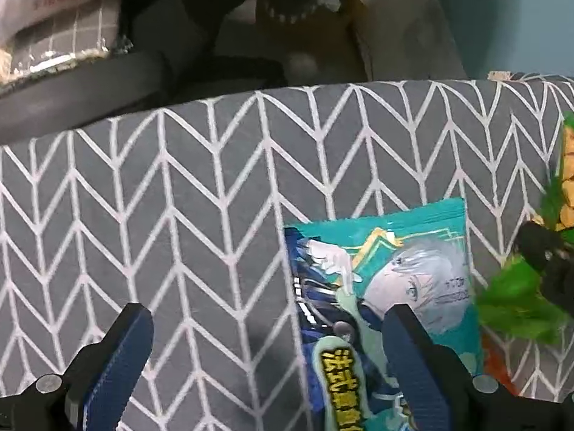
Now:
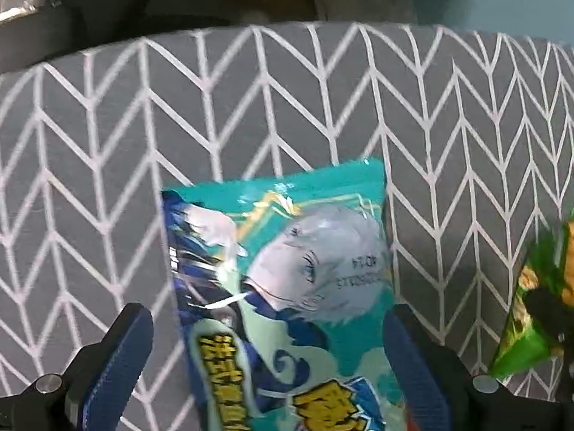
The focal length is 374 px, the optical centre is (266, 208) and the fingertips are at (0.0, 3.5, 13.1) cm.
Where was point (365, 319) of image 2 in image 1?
[457, 330]
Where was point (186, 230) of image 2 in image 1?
[308, 261]
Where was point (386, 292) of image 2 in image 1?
[472, 308]
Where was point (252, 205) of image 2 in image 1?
[362, 239]
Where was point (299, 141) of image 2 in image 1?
[396, 184]
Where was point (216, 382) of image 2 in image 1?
[335, 391]
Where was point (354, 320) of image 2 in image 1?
[448, 331]
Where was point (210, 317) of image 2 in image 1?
[332, 334]
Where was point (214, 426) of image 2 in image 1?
[330, 430]
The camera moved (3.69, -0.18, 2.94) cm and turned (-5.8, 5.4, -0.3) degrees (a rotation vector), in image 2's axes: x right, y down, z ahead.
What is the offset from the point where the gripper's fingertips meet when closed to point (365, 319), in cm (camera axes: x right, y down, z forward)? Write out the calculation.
Same point in image 1: (457, 330)
Lens distortion: too large to triangulate
Estimated depth ≈ 14.0 cm
Right of the camera ≈ 4.0 cm
Down from the camera ≈ 4.4 cm
From the fingertips = (right, down, depth) - fingertips = (4.0, 4.4, 14.0) - (0.0, 3.5, 13.1) = (4.0, 0.9, 0.9) cm
Is that point where the fingertips would close? maybe
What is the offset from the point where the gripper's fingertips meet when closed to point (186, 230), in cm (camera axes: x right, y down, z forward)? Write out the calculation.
Same point in image 1: (308, 261)
Lens distortion: small
Without the rotation = (308, 261) rotated by (5.8, -5.4, 0.3) degrees = (272, 223)
Disparity in x = 272 - 186 = 86 px
Pixels from centre = 272 - 266 = 6 px
Depth = (focal length * move right - pixels from centre * move ahead) / disparity = (374 * 3.69 - 6 * 2.94) / 86 = (1380.06 - 17.64) / 86 = 1362.42 / 86 = 15.8 cm
Right of the camera = (x - centre x) * depth / focal length = (186 - 266) * 15.8 / 374 = -3.4 cm
Down from the camera = (y - centre y) * depth / focal length = (230 - 208) * 15.8 / 374 = 0.9 cm
From the fingertips = (right, down, depth) - fingertips = (-3.4, 0.9, 15.8) - (0.0, 3.5, 13.1) = (-3.4, -2.6, 2.7) cm
Is that point where the fingertips would close? no
